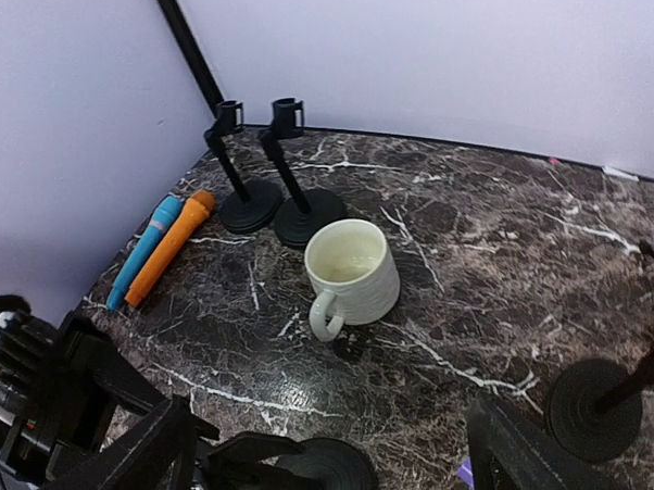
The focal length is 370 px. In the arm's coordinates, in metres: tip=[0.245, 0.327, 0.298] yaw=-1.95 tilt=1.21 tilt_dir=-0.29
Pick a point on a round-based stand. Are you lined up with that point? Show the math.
Round-based stand: at (330, 462)
Going straight down, the gripper lands at: (405, 482)
Gap right in the picture ≈ -0.071 m
Gap up in the picture ≈ 0.025 m
Picture right, in the arm's axes = (cos(yaw), sin(yaw)) = (cos(-1.95), sin(-1.95)) = (-0.370, -0.929)
Picture up, in the arm's axes = (-sin(yaw), cos(yaw)) = (0.929, -0.370)
Move = gap right × picture right + gap up × picture up = -0.071 × (-0.370, -0.929) + 0.025 × (0.929, -0.370) = (0.049, 0.057) m
Goal = tip + move = (0.245, 0.327) + (0.049, 0.057) = (0.294, 0.384) m
Length of the move = √(0.049² + 0.057²) = 0.075 m
Lined up (within 0.02 m)? 0.075 ≥ 0.02, so no
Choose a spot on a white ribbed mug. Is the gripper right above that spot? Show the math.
White ribbed mug: at (349, 262)
Going straight down, the gripper lands at: (405, 482)
Gap right in the picture ≈ -0.041 m
Gap up in the picture ≈ 0.254 m
Picture right, in the arm's axes = (cos(yaw), sin(yaw)) = (cos(-1.95), sin(-1.95)) = (-0.370, -0.929)
Picture up, in the arm's axes = (-sin(yaw), cos(yaw)) = (0.929, -0.370)
Move = gap right × picture right + gap up × picture up = -0.041 × (-0.370, -0.929) + 0.254 × (0.929, -0.370) = (0.251, -0.056) m
Goal = tip + move = (0.245, 0.327) + (0.251, -0.056) = (0.496, 0.271) m
Length of the move = √(0.251² + (-0.056)²) = 0.257 m
Lined up (within 0.02 m)? 0.257 ≥ 0.02, so no
